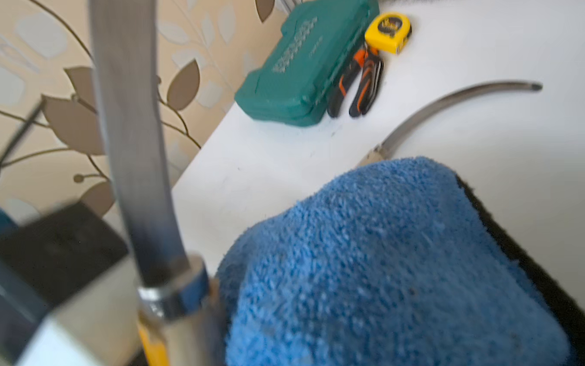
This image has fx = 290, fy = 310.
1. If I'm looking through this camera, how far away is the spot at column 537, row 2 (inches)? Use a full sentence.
The distance between the lens and the spot at column 537, row 2 is 13.1 inches.
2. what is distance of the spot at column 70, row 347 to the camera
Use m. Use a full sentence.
Along the camera's viewing axis, the spot at column 70, row 347 is 0.073 meters out.
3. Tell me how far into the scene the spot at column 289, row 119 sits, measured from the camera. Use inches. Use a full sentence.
The distance from the camera to the spot at column 289, row 119 is 17.6 inches.
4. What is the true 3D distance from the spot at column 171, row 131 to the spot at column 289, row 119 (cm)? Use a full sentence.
Measured point to point, the spot at column 171, row 131 and the spot at column 289, row 119 are 33.2 centimeters apart.
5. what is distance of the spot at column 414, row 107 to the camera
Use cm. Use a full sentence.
Measured from the camera, the spot at column 414, row 107 is 36.0 centimeters away.
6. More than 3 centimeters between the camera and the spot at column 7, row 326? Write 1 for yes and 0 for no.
1
